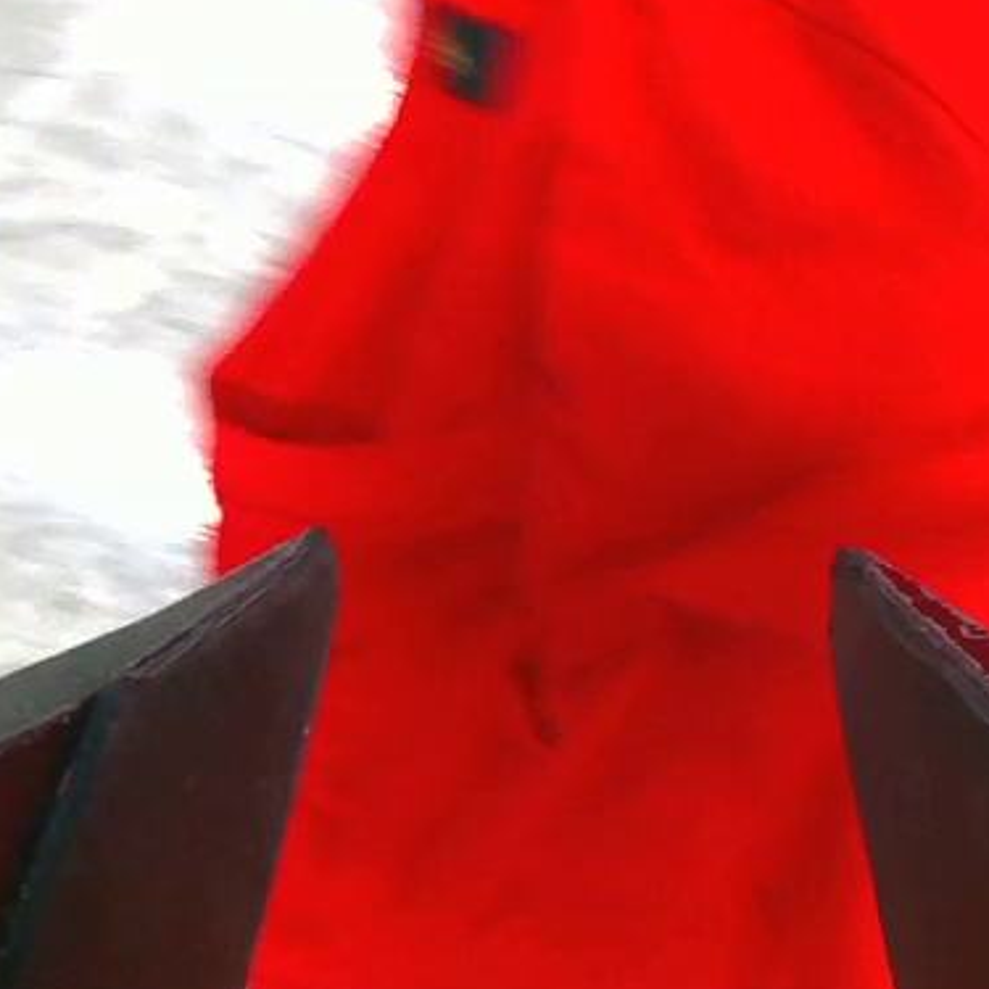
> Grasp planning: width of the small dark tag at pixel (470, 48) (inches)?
About 0.7 inches
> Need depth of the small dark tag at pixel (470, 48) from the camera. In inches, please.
About 8.2 inches
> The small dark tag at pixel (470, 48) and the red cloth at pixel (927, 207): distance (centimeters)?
About 10.4 centimeters
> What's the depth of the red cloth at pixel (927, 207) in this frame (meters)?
About 0.227 meters
